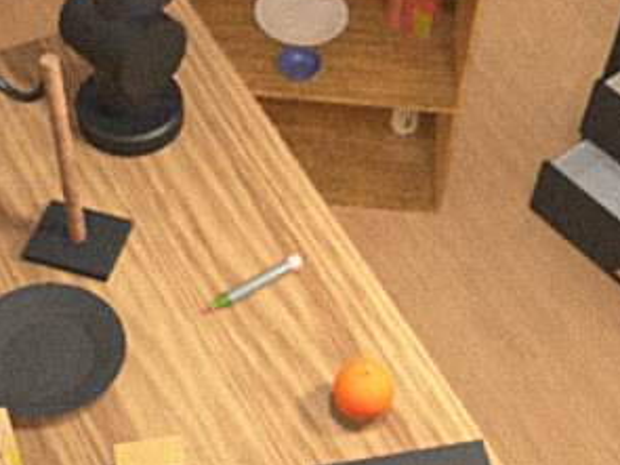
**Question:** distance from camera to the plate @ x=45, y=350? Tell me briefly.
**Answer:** 1.32 m or so.

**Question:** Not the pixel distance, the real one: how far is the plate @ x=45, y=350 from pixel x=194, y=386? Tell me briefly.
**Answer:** Roughly 0.16 m in a straight line.

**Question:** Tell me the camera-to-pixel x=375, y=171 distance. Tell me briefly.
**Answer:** I'd say 2.57 m.

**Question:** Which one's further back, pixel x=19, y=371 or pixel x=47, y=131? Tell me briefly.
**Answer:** My answer is pixel x=47, y=131.

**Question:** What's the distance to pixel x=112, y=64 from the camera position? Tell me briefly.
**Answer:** It's 1.38 m away.

